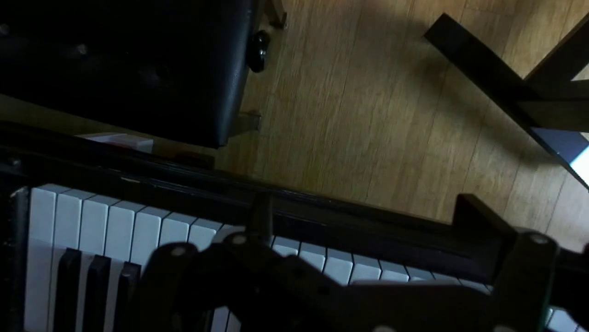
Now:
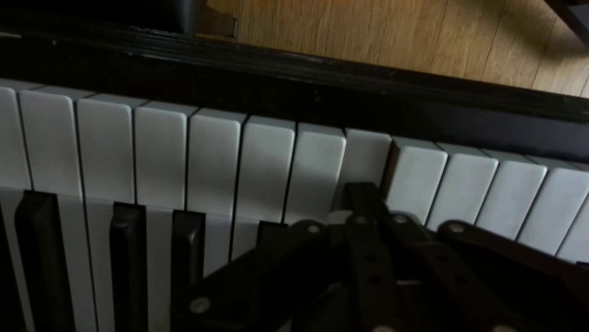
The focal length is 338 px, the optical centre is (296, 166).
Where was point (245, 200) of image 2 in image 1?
hidden
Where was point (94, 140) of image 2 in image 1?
[167, 238]
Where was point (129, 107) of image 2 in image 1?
[188, 224]
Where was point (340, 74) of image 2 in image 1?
[301, 210]
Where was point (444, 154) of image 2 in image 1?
[351, 262]
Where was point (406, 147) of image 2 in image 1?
[330, 257]
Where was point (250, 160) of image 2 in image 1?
hidden
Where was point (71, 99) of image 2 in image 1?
[160, 218]
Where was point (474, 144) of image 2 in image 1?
[375, 256]
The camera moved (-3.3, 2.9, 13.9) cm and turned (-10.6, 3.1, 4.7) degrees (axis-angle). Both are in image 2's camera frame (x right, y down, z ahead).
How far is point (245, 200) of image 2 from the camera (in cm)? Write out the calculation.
In image 1: hidden, so can't triangulate
Depth ~ 16.1 cm
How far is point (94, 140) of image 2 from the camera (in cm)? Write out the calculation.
In image 1: (167, 238)
Lens distortion: small
Corrected for the turn = (167, 238) rotated by (10.6, -3.1, -4.7) degrees = (153, 186)
Parallax in x = 153 - 94 = 59 px
Pixels from centre = 153 - 296 = -143 px
Depth = (focal length * move right - pixels from centre * move ahead) / parallax = (338 * (-3.3) - (-143) * 13.9) / 59 = (-1115.4 - (-1987.7)) / 59 = 872.3 / 59 = 14.8 cm
